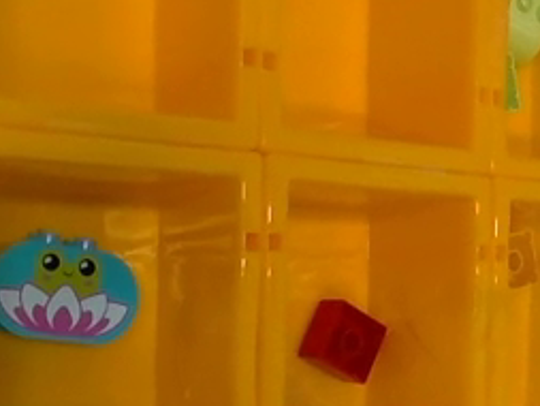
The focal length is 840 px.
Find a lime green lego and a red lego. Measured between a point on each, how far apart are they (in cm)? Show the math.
Lime green lego: at (530, 13), depth ≈ 45.7 cm
Red lego: at (342, 340), depth ≈ 40.7 cm
Difference across the image ≈ 21.1 cm
Depth difference = 45.7 - 40.7 = 5.0 cm
Distance = sqrt(difference across the image^2 + depth difference^2) = sqrt(21.1^2 + 5.0^2) = 21.7 cm
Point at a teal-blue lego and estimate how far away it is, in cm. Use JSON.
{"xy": [60, 287], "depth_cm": 33.1}
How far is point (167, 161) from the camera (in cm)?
30.2
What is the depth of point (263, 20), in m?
0.318
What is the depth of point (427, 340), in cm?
39.6
